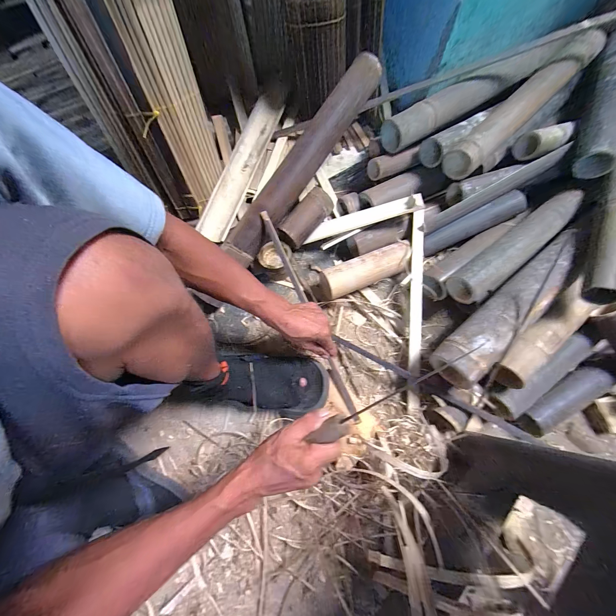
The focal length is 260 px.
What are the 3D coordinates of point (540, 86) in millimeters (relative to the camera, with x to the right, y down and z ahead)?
(515, -489, 580)

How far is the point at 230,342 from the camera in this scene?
610 mm

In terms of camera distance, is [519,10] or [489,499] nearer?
[489,499]

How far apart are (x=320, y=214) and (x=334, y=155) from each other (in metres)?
0.227

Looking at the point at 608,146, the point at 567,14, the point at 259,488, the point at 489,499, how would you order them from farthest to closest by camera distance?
the point at 567,14 > the point at 608,146 > the point at 489,499 > the point at 259,488

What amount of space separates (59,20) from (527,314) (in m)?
0.870

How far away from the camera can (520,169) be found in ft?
1.935

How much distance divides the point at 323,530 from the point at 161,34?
885mm

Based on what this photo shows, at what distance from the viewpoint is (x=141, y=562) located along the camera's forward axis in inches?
10.81

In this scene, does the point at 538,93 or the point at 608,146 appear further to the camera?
the point at 538,93

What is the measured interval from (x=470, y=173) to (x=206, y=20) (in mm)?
746

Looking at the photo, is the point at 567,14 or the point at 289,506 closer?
the point at 289,506

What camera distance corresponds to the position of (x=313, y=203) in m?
0.604

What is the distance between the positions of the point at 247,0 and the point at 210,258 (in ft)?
2.402

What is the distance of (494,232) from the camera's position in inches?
23.92

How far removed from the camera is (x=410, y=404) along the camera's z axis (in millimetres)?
549

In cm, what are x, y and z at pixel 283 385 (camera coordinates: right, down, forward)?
(-5.0, 15.7, 53.0)

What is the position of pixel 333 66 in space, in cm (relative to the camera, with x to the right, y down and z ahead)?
(7.9, -75.6, 82.2)

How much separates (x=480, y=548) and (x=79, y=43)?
36.77 inches

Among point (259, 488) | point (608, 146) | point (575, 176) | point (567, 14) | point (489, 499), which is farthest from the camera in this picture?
point (567, 14)

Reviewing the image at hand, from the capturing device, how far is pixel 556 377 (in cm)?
51.2

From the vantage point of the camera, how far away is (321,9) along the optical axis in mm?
576

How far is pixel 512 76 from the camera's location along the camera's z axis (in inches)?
24.56
